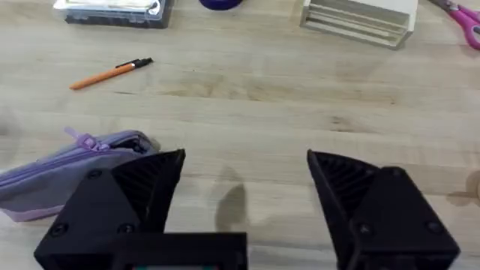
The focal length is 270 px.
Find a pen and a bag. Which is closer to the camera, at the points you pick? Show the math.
Pen: pixel (111, 73), depth ≈ 47.9 cm
Bag: pixel (71, 176), depth ≈ 34.5 cm
Depths: 34.5 < 47.9
Closer to the camera: bag
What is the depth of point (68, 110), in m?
0.464
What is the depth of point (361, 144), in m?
0.441
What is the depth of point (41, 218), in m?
0.408
